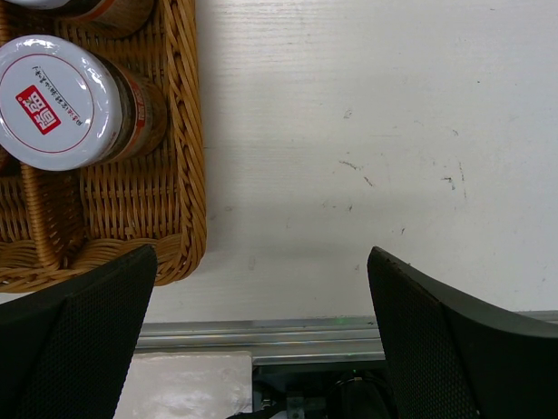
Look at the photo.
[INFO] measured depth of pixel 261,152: 28 cm.
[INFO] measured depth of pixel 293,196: 29 cm.
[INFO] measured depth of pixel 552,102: 28 cm.
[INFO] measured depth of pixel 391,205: 30 cm.
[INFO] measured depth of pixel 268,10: 25 cm.
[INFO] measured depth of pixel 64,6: 16 cm.
